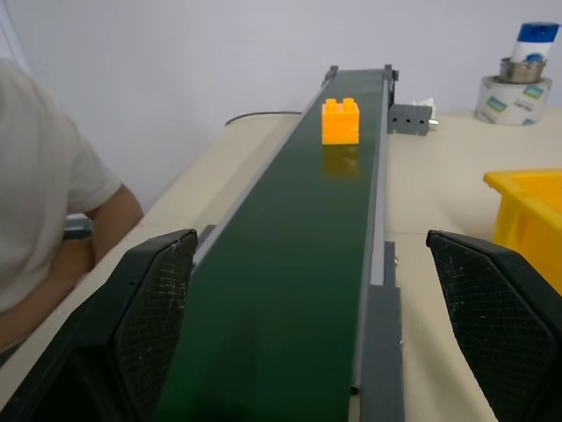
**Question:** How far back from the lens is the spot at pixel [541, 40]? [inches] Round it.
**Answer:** 19 inches

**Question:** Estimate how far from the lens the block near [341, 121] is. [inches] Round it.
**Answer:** 12 inches

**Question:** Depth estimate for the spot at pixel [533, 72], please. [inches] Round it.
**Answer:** 19 inches

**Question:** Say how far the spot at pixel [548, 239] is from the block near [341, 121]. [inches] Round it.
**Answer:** 7 inches

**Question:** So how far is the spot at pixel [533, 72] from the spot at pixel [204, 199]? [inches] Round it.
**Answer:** 20 inches

